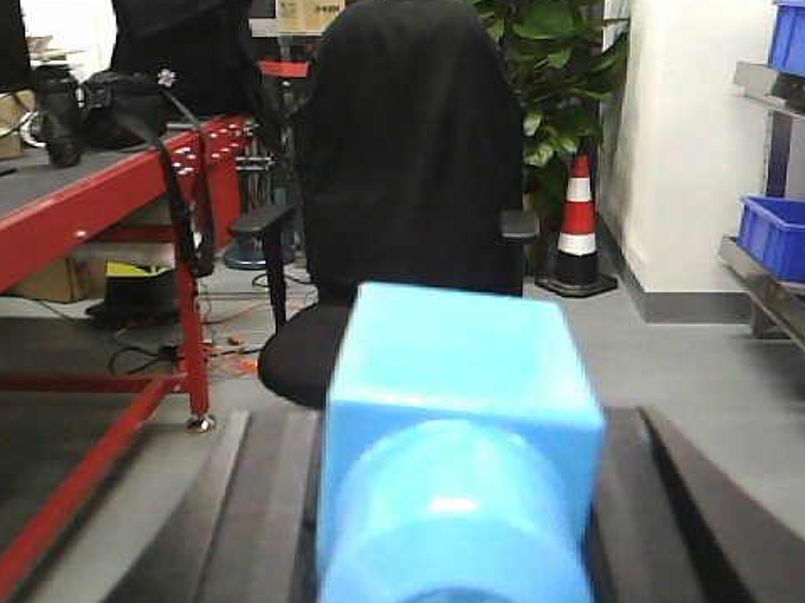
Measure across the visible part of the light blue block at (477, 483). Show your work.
Physical span ≈ 2.8 cm
Edge pixels: (320, 477), (596, 489)
Span in the image = √((596 - 320)² + (489 - 477)²) = 276 px
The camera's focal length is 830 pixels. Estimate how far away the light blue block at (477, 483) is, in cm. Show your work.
Depth = focal length × physical span / span in the image = 830 × 2.8 / 276 = 8.4 cm
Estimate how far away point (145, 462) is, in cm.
206.0
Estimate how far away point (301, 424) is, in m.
0.101
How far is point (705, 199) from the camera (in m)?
2.713
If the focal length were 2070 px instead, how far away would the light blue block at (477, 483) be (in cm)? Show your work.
Depth = focal length × physical span / span in the image = 2070 × 2.8 / 276 = 21.0 cm
